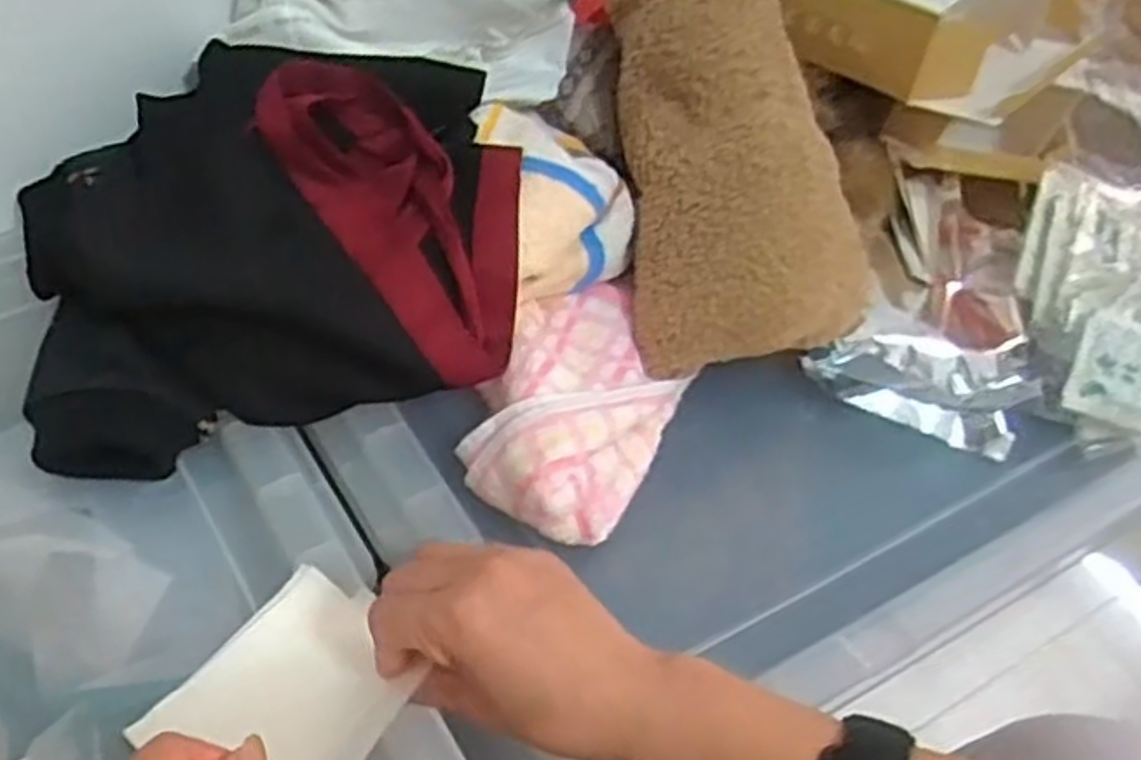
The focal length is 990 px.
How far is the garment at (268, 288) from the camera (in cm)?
54.6
